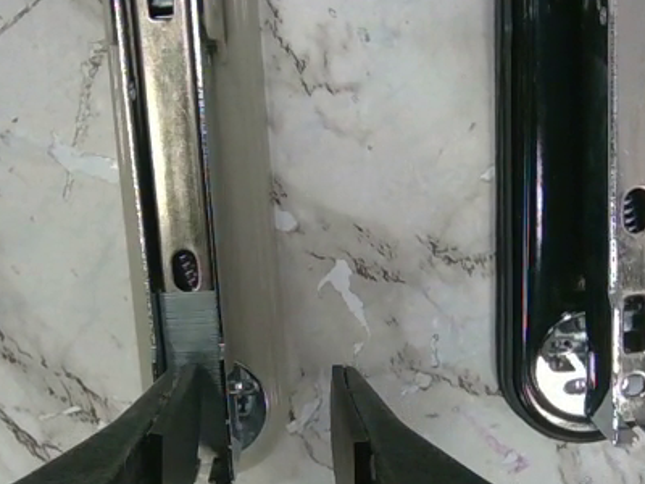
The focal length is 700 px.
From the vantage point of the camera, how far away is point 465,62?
0.163 m

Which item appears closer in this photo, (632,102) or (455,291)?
(632,102)

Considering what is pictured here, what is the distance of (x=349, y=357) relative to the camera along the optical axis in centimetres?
17.9

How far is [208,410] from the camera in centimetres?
14.9

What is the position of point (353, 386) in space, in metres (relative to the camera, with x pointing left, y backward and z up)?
(-0.006, -0.126, -0.026)

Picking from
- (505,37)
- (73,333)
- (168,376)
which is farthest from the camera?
(73,333)

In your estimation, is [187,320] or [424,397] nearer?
[187,320]

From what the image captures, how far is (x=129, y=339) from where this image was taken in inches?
7.01

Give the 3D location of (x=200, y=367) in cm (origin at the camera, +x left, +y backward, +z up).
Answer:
(2.6, -14.8, -2.7)

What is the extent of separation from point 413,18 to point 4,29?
0.094 metres

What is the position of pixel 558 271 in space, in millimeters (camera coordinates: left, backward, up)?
(-54, -161, -7)

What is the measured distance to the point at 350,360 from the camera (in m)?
0.179

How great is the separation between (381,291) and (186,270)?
2.07 inches

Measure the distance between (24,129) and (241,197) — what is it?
0.179ft

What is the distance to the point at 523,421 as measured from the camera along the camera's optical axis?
0.183 m

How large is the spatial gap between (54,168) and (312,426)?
9.3cm

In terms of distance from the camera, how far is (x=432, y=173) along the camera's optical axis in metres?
0.169

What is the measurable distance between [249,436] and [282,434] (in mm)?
25

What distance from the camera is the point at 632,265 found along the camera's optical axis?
0.143 meters

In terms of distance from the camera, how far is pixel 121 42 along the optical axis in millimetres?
140

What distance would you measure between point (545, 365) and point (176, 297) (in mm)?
89

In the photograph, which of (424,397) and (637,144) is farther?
(424,397)

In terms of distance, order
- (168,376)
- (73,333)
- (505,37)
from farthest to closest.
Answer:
(73,333), (505,37), (168,376)
